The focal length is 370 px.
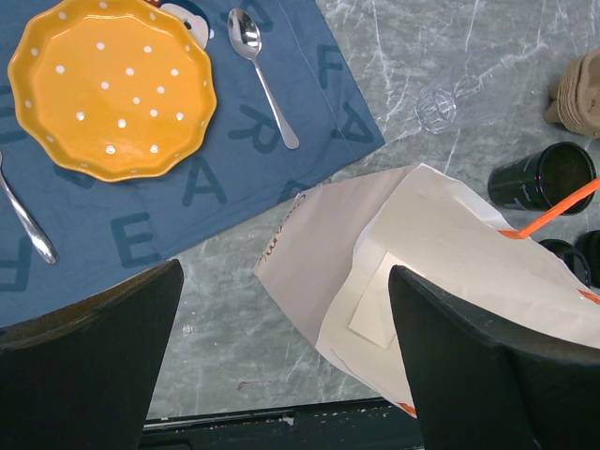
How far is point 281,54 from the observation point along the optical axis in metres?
0.44

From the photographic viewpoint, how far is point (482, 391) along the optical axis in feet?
0.24

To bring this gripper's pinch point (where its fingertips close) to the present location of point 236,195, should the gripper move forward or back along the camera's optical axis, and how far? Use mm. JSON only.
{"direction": "forward", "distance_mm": 280}

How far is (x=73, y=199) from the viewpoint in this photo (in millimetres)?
384

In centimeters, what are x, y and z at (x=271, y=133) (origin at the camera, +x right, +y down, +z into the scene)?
(-3.3, -11.3, 44.1)

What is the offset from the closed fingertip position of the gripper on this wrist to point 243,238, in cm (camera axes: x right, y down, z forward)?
(-6.0, -0.4, 28.5)

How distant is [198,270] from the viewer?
42.1cm

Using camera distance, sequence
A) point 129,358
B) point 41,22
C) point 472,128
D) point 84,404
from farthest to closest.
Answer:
point 472,128, point 41,22, point 129,358, point 84,404

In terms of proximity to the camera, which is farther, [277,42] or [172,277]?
[277,42]

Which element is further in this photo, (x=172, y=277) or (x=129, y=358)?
(x=172, y=277)

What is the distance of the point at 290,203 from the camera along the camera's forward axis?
449mm

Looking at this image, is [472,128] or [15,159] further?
[472,128]

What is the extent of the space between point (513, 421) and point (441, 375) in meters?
0.03

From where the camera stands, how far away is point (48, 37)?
0.37m

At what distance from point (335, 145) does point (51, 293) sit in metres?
0.36

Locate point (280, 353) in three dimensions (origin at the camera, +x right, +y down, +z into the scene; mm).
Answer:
(-22, 154, 445)

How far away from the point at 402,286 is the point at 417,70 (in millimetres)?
453

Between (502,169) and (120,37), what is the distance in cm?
50.3

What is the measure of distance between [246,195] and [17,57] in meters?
0.26

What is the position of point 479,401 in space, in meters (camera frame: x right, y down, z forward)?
(0.037, 0.036, 0.075)

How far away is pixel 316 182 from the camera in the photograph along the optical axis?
1.493 ft

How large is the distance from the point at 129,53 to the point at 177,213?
0.18m

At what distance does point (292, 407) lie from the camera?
0.45 meters

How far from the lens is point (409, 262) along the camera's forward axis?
195mm

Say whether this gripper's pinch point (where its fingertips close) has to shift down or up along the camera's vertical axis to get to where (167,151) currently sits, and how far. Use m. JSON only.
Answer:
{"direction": "up", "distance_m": 0.101}

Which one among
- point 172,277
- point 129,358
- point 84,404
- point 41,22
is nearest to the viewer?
point 84,404

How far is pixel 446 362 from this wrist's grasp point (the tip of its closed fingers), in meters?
0.07
